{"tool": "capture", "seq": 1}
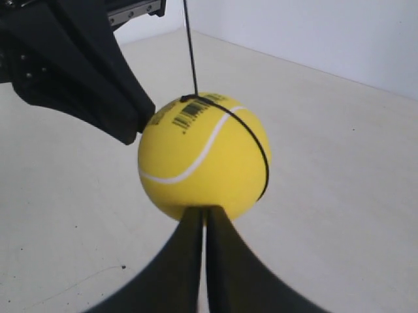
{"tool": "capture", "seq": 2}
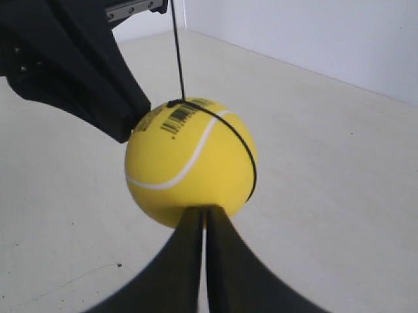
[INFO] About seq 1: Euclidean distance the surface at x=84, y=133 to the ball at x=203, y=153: 43.3 cm.
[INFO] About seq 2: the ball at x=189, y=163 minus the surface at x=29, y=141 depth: -36.5 cm.
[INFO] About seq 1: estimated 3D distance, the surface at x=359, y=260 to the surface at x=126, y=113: 23.7 cm.
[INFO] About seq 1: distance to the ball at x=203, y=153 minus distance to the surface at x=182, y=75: -56.4 cm.
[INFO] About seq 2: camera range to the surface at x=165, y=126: 11.5 cm.
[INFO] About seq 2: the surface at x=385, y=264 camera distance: 27.2 cm.
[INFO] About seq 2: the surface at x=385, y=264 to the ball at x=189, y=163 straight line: 24.4 cm.
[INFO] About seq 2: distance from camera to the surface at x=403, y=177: 36.3 cm.
